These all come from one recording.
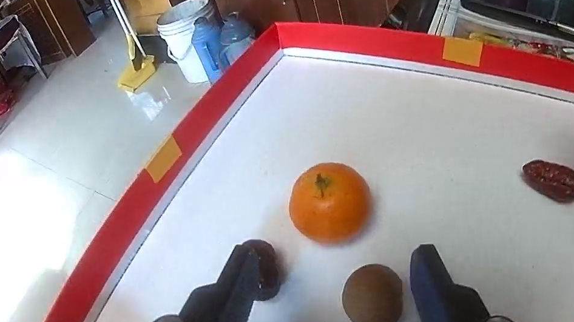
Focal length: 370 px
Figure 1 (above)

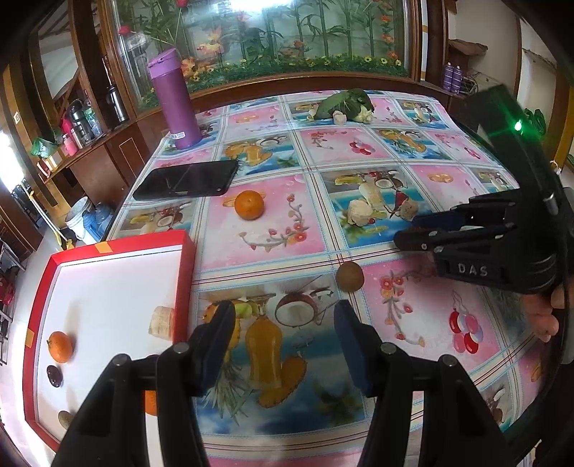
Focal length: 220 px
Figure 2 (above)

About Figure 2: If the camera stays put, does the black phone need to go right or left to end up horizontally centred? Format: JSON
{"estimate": "right"}
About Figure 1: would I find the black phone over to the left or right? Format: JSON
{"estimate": "right"}
